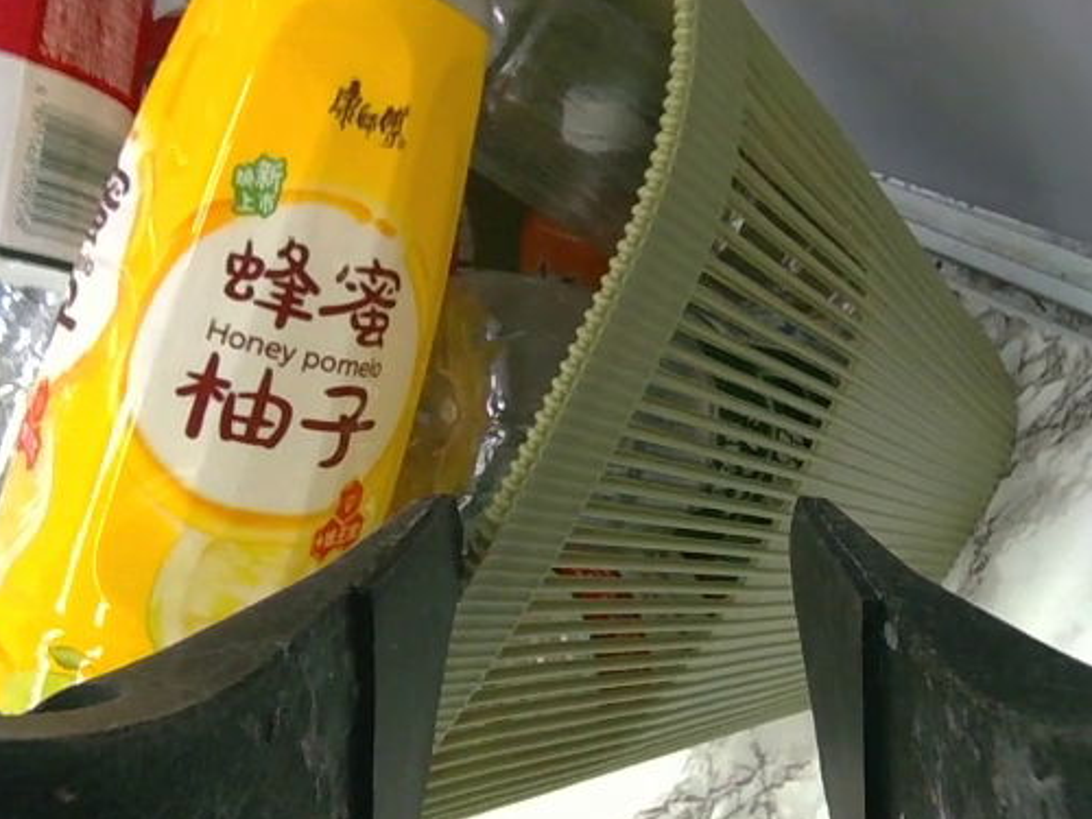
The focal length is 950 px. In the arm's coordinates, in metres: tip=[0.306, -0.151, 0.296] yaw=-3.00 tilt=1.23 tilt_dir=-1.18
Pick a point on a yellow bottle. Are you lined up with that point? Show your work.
Yellow bottle: at (212, 437)
Spot straight below the gripper: (1051, 606)
Error right in the image ≈ -0.067 m
Error up in the image ≈ 0.017 m
Image right, in the arm's axes = (cos(yaw), sin(yaw)) = (cos(-3.00), sin(-3.00)) = (-0.990, -0.141)
Image up, in the arm's axes = (-sin(yaw), cos(yaw)) = (0.141, -0.990)
Move = error right × image right + error up × image up = -0.067 × (-0.990, -0.141) + 0.017 × (0.141, -0.990) = (0.069, -0.007) m
Goal = tip + move = (0.306, -0.151) + (0.069, -0.007) = (0.375, -0.158) m
Length of the move = √(0.069² + (-0.007)²) = 0.069 m
Lined up (within 0.02 m)? 0.069 ≥ 0.02, so no
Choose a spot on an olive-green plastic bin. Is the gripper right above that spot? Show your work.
Olive-green plastic bin: at (785, 372)
Spot straight below the gripper: (1051, 606)
Error right in the image ≈ -0.013 m
Error up in the image ≈ 0.048 m
Image right, in the arm's axes = (cos(yaw), sin(yaw)) = (cos(-3.00), sin(-3.00)) = (-0.990, -0.141)
Image up, in the arm's axes = (-sin(yaw), cos(yaw)) = (0.141, -0.990)
Move = error right × image right + error up × image up = -0.013 × (-0.990, -0.141) + 0.048 × (0.141, -0.990) = (0.020, -0.046) m
Goal = tip + move = (0.306, -0.151) + (0.020, -0.046) = (0.326, -0.197) m
Length of the move = √(0.020² + (-0.046)²) = 0.050 m
Lined up (within 0.02 m)? 0.050 ≥ 0.02, so no
